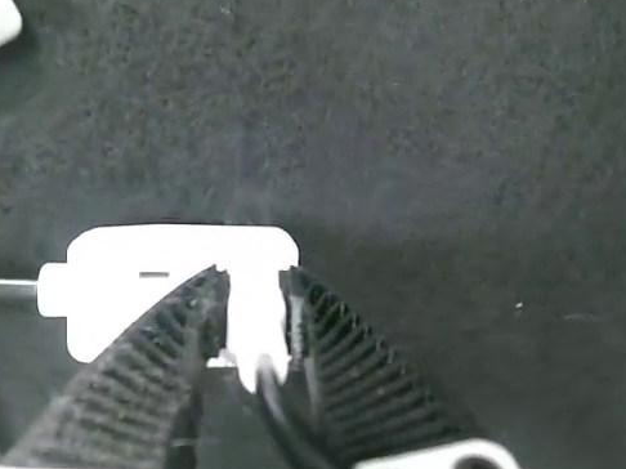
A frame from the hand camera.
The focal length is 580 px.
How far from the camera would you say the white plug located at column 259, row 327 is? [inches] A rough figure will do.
It's roughly 5 inches from the lens.

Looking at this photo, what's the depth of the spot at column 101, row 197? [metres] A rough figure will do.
Approximately 0.14 metres.

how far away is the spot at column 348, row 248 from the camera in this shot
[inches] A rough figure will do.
Somewhere near 6 inches.

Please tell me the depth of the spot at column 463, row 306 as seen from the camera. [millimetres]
Depth: 149 millimetres.

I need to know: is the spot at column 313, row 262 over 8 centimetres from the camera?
Yes

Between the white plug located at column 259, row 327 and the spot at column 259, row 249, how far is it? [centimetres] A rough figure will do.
Around 2 centimetres, point to point.

